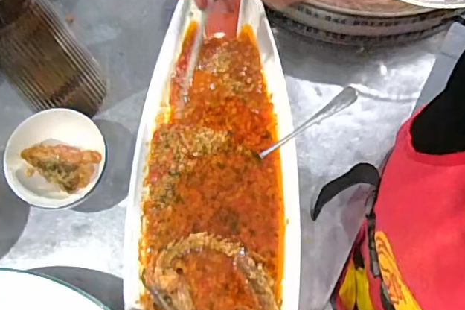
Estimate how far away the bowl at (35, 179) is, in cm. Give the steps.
Opposite edges: (2, 158), (106, 158)
Real span ~ 13.3 cm
Span in the image = 106 - 2 = 104 px
Focal length ~ 460 px
Distance = focal length * real span / span in the image = 460 * 13.3 / 104 = 58.8 cm
